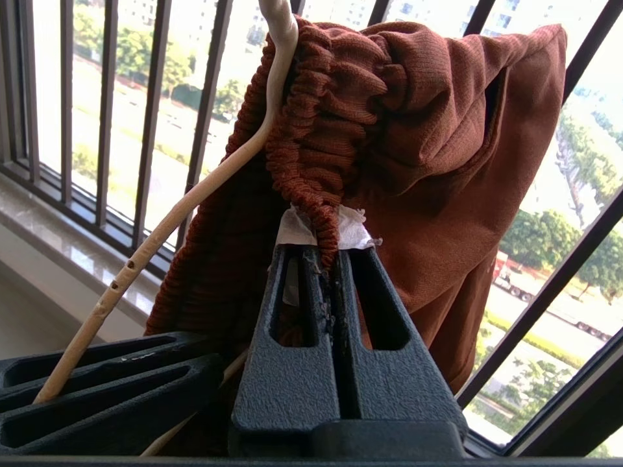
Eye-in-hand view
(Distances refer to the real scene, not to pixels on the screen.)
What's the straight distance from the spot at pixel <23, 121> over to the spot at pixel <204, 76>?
67.3 centimetres
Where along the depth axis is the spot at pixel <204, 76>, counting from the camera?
70.3 centimetres
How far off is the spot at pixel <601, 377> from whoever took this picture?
61.2 centimetres
